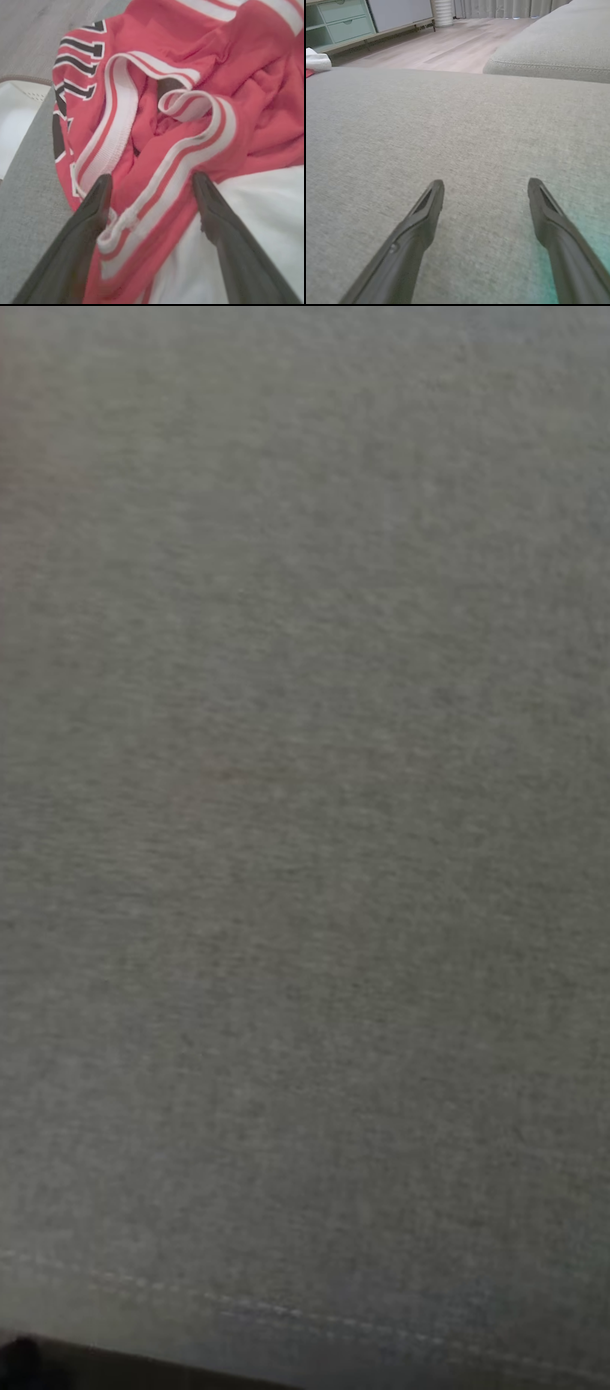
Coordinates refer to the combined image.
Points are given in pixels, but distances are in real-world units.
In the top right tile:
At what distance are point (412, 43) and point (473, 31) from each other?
77.7 centimetres

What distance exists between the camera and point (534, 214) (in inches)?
3.38

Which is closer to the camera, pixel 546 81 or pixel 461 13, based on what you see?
pixel 546 81

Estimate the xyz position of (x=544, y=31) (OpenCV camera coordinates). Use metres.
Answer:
(0.229, -0.320, 0.547)

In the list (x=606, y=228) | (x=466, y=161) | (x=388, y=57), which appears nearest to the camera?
(x=606, y=228)

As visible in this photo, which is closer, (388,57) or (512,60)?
(512,60)

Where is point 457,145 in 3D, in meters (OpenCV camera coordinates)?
(0.000, -0.004, 0.154)

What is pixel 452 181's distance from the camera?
0.13 meters

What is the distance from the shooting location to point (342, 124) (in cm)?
21.0

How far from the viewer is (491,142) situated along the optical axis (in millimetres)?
152

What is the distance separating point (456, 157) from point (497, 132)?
1.55 inches

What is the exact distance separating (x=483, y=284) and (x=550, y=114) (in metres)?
0.14

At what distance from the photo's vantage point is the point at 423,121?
19.0cm

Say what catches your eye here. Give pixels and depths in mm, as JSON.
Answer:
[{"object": "low cabinet", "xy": [309, 21], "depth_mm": 1863}]

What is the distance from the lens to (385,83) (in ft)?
0.97

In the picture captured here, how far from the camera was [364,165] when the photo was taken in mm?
153

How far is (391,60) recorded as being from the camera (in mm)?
2006

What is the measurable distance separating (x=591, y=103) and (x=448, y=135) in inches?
5.34
